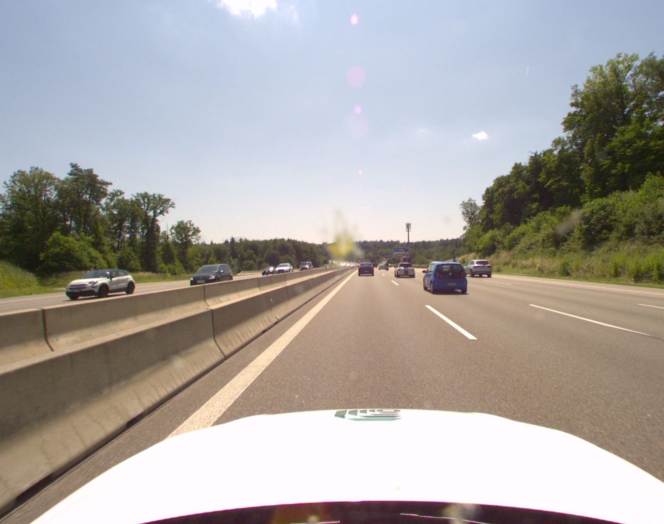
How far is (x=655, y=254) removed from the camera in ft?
81.1

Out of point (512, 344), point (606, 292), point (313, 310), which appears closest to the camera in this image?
point (512, 344)

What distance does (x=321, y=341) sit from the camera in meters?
7.65

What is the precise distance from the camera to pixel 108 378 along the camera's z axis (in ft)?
12.8

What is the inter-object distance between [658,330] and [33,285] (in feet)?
158

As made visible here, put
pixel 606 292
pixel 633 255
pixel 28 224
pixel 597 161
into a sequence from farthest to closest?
pixel 28 224
pixel 597 161
pixel 633 255
pixel 606 292

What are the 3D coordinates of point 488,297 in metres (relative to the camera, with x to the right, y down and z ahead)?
(6.24, 1.41, 15.50)

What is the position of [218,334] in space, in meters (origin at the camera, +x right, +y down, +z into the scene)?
(-1.78, 1.15, 6.67)

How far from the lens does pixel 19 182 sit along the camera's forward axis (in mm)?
69047

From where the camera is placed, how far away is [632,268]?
25.8 m

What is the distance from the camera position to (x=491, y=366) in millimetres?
5675

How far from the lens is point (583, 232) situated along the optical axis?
3646 cm

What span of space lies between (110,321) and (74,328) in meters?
0.94

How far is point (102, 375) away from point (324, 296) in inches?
554

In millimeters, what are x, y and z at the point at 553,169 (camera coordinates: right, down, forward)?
(34034, -13936, 58886)

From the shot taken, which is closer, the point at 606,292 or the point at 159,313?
the point at 159,313

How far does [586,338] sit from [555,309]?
4689 millimetres

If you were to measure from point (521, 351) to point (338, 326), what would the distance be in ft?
13.9

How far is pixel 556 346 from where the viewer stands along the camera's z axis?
6.63m

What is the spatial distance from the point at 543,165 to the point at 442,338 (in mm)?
66777

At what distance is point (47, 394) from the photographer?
321 cm

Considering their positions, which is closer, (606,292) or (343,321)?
(343,321)

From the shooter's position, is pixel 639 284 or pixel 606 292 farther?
pixel 639 284
